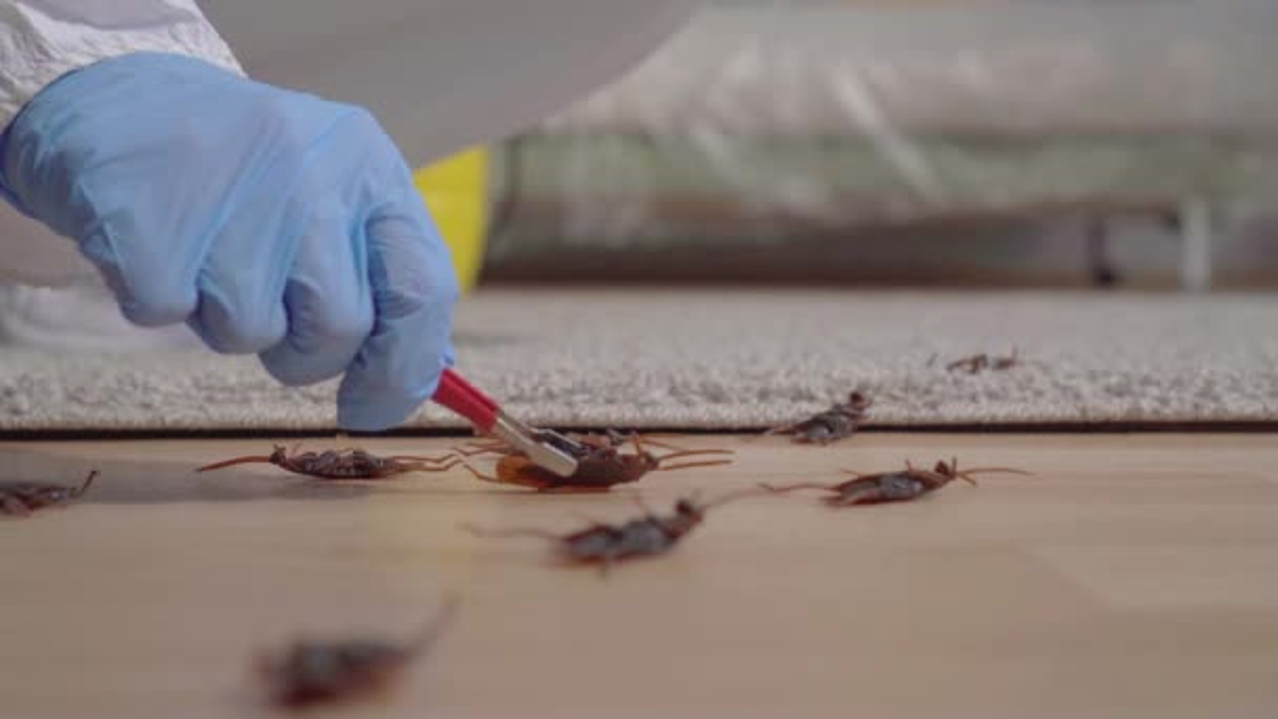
Operator: Need the dead cockroach at <623, 535>'s length.
Robot: 0.070 m
Operator: Looking at the picture, what's the actual width of the dead cockroach at <623, 535>?
Robot: 0.014 m
Operator: distance from camera to the dead cockroach at <623, 535>?
Robot: 0.495 m
